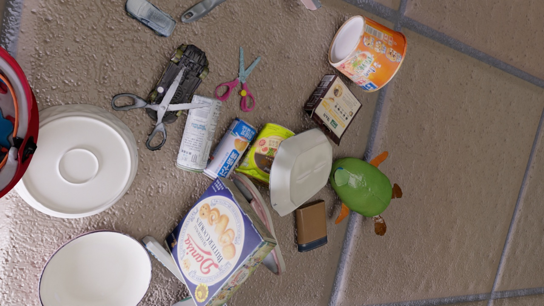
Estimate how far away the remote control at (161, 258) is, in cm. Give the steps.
Edge pixels: (142, 239), (184, 282)
True span parallel to the image plane ≈ 12.1 cm
Span in the image = √((184 − 142)² + (282 − 239)²) = 60 px
Focal length ≈ 390 px
Distance from the camera = focal length × true span / span in the image = 390 × 12.1 / 60 = 78.7 cm
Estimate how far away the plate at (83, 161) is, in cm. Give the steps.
Edge pixels: (16, 183), (132, 182)
True span parallel to the image plane ≈ 19.8 cm
Span in the image = √((132 − 16)² + (183 − 182)²) = 116 px
Distance from the camera = focal length × true span / span in the image = 390 × 19.8 / 116 = 66.6 cm
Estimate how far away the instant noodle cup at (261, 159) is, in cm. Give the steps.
Edge pixels: (279, 124), (250, 179)
True span parallel to the image plane ≈ 13.0 cm
Span in the image = √((279 − 250)² + (179 − 124)²) = 62 px
Distance from the camera = focal length × true span / span in the image = 390 × 13.0 / 62 = 81.8 cm
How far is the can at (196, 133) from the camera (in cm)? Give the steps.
Edge pixels: (207, 97), (189, 171)
True span parallel to the image plane ≈ 14.8 cm
Span in the image = √((207 − 189)² + (171 − 97)²) = 76 px
Distance from the camera = focal length × true span / span in the image = 390 × 14.8 / 76 = 75.9 cm
